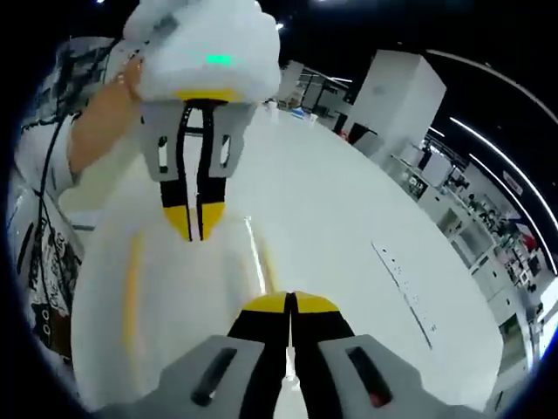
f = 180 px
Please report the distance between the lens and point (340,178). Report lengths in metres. 0.646
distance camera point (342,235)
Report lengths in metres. 0.391
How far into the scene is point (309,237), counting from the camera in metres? 0.348
